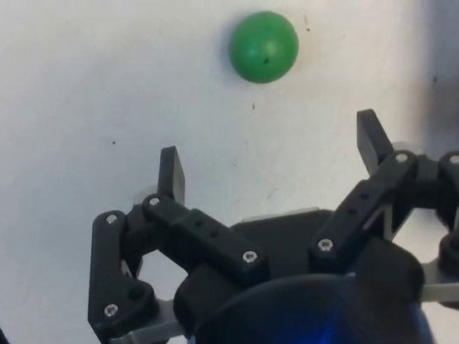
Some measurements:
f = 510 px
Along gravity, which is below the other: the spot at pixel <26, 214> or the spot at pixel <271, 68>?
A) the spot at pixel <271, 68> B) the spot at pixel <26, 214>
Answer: B
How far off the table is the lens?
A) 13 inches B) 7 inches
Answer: A
